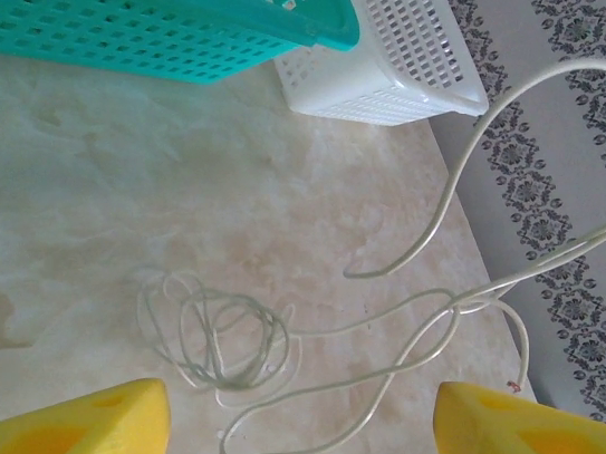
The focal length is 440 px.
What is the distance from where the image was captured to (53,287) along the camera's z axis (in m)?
0.191

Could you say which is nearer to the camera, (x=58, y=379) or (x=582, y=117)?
(x=58, y=379)

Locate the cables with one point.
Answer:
(217, 339)

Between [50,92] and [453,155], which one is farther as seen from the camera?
[453,155]

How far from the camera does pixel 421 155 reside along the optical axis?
0.577 metres

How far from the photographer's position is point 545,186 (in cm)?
62.8

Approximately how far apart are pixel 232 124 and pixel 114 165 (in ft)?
0.352

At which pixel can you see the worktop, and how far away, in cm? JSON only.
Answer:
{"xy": [60, 194], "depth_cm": 20.9}

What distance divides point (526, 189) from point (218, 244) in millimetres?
536

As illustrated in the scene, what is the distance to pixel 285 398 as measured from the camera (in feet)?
0.865

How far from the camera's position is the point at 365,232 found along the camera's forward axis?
1.322 feet

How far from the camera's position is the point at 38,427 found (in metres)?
0.070

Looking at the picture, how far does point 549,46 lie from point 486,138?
146mm

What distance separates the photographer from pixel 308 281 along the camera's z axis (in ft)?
1.049

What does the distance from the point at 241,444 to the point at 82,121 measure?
192 mm

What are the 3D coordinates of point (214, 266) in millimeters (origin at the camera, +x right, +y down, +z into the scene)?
(-53, 23, 262)

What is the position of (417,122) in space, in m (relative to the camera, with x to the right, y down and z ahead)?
(0.159, -0.145, 0.613)

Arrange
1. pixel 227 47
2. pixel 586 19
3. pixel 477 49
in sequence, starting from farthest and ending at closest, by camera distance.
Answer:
pixel 477 49, pixel 586 19, pixel 227 47

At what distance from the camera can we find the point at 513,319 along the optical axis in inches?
25.43
